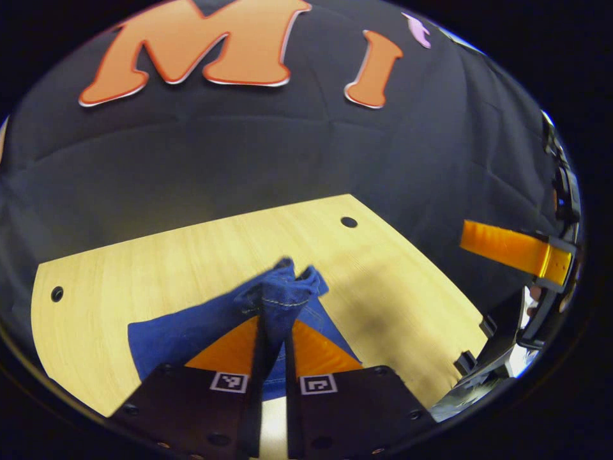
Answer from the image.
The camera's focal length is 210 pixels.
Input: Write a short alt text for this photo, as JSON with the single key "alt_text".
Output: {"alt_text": "A gripper with orange fingers pinching a blue cloth on a pale wooden table in front of a dark backdrop"}
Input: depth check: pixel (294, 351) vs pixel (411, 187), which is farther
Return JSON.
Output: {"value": "pixel (411, 187)"}
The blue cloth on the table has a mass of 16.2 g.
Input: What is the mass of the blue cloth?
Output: The blue cloth has a mass of 16.2 g.
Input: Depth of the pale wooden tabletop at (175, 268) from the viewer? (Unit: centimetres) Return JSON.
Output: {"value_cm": 39.0}
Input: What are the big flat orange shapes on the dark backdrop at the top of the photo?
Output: They are cut-out letters, including an M and an I.
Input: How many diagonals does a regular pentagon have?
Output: A regular pentagon has five diagonals.
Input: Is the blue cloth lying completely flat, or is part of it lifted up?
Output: Part of it is lifted up
